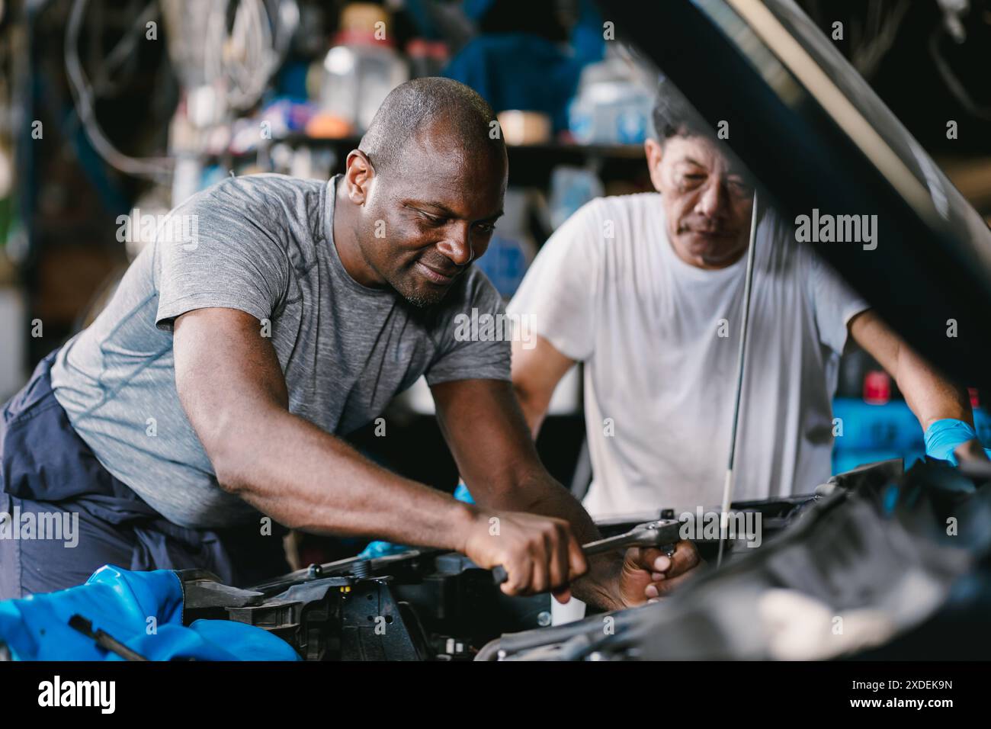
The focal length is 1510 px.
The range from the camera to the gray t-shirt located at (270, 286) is 1.74 m.
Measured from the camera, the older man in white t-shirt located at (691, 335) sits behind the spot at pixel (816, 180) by 0.95 m.
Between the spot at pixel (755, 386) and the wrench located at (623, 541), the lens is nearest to the wrench located at (623, 541).
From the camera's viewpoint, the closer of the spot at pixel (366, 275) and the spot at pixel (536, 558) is the spot at pixel (536, 558).
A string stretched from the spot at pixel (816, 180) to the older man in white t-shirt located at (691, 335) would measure 0.96 m.
